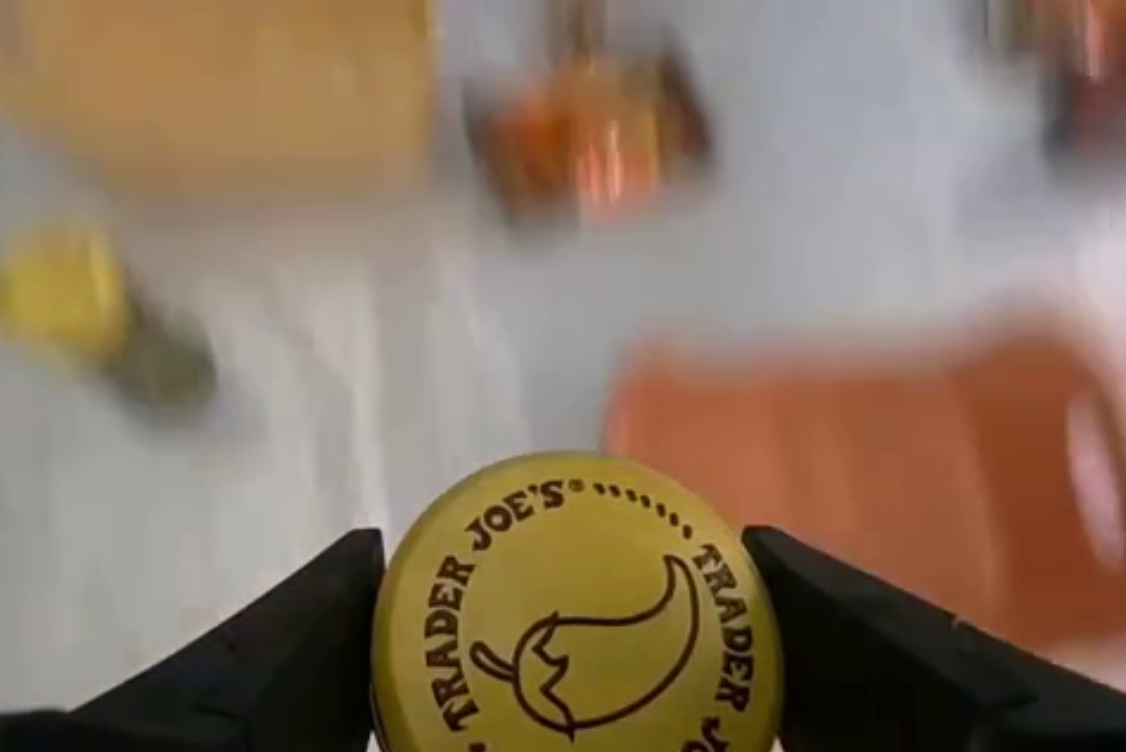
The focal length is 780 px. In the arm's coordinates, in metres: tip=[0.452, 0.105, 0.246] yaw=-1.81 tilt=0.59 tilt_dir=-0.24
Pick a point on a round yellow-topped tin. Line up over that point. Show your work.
Round yellow-topped tin: at (579, 648)
Going straight down, the gripper lands at: (573, 558)
Gap right in the picture ≈ -0.001 m
Gap up in the picture ≈ -0.012 m
Picture right, in the arm's axes = (cos(yaw), sin(yaw)) = (cos(-1.81), sin(-1.81)) = (-0.237, -0.972)
Picture up, in the arm's axes = (-sin(yaw), cos(yaw)) = (0.972, -0.237)
Move = gap right × picture right + gap up × picture up = -0.001 × (-0.237, -0.972) + (-0.012) × (0.972, -0.237) = (-0.011, 0.004) m
Target = tip + move = (0.452, 0.105) + (-0.011, 0.004) = (0.441, 0.109) m
Length of the move = √((-0.011)² + 0.004²) = 0.012 m
Lined up to begin with (within 0.02 m)? 0.012 < 0.02, so yes
